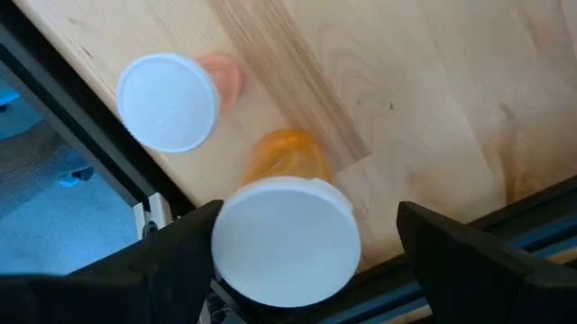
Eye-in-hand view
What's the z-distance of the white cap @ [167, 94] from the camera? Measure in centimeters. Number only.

7.4

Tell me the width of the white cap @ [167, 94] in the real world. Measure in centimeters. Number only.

2.6

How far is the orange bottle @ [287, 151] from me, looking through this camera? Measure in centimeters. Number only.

11.9

